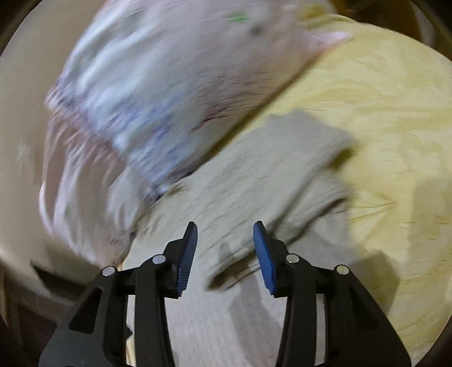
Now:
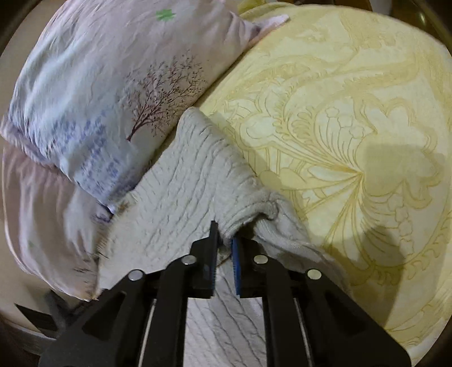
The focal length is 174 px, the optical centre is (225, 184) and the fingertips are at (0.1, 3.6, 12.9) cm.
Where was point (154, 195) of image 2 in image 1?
[210, 183]
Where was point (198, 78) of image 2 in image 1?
[266, 85]
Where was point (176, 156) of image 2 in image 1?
[245, 149]
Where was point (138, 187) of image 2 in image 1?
[195, 174]
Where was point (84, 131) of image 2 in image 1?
[151, 114]
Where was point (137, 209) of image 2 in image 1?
[189, 194]
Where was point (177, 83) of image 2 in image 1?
[247, 86]
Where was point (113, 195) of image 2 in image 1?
[168, 178]
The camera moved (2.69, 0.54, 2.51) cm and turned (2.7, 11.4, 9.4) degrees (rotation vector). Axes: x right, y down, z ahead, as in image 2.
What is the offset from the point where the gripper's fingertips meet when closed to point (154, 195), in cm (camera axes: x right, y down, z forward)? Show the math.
Match in image 1: (210, 183)
Lens distortion: too large to triangulate
Estimated depth ~ 20.3 cm
Right of the camera ~ -8.8 cm
Down from the camera ~ 1.3 cm
Offset = (right, down, depth) - fingertips = (-8.8, 1.3, 20.3) - (0.1, 3.6, 12.9) = (-8.9, -2.3, 7.4) cm
Between the fingers? no
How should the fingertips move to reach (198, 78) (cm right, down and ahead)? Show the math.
Match in image 1: (266, 85)
Lens distortion: too large to triangulate
Estimated depth ~ 19.2 cm
Right of the camera ~ -3.5 cm
Down from the camera ~ -13.6 cm
Offset = (right, down, depth) - fingertips = (-3.5, -13.6, 19.2) - (0.1, 3.6, 12.9) = (-3.6, -17.2, 6.3) cm
Between the fingers? no
